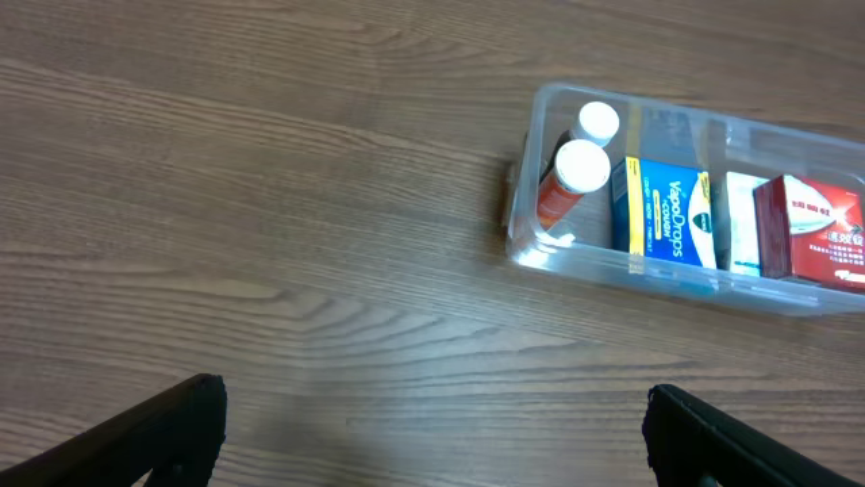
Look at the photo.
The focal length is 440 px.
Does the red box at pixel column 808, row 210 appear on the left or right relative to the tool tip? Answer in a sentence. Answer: Relative to my fingers, the red box at pixel column 808, row 210 is on my right.
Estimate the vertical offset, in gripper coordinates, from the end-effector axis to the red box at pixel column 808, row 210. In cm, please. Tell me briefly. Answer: The gripper should go 5.8 cm down.
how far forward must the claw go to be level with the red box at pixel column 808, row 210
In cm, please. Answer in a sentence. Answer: The approach depth from the fingertips to the red box at pixel column 808, row 210 is about 25.9 cm.
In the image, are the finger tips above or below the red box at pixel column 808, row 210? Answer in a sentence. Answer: In the image, the finger tips are below the red box at pixel column 808, row 210.
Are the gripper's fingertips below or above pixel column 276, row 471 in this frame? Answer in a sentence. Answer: In the frame, the gripper's fingertips are above pixel column 276, row 471.
